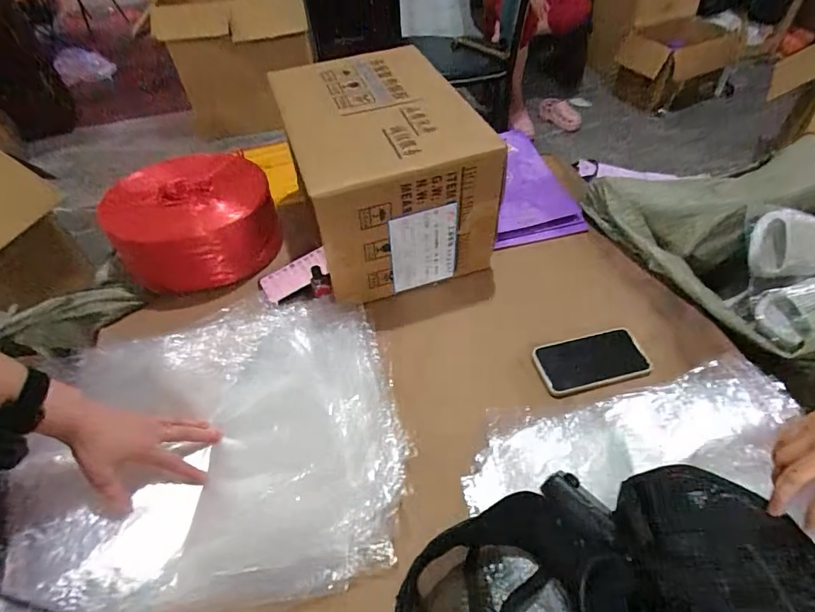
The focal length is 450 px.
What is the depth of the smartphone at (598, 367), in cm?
66.3
